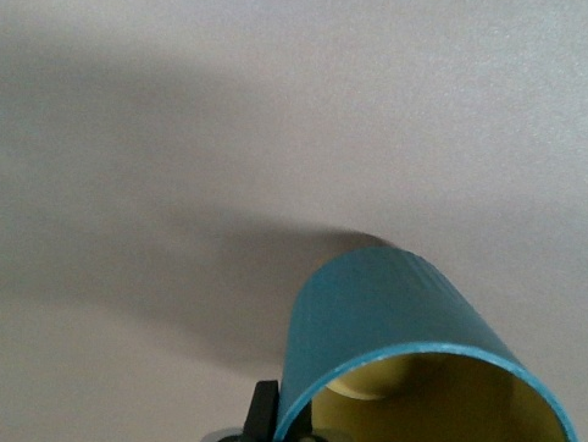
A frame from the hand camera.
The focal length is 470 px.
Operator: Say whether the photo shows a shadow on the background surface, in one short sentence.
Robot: Yes, there is a dark shadow on the surface.
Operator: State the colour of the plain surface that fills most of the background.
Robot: The surface is grey.
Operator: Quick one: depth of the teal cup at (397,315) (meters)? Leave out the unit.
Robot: 0.129
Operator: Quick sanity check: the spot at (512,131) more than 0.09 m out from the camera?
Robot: yes
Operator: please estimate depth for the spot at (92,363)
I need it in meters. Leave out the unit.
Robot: 0.255
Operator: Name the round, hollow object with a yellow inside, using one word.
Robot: Cup
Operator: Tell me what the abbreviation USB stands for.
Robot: Universal Serial Bus
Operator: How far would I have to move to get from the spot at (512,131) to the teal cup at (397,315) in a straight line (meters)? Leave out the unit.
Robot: 0.119
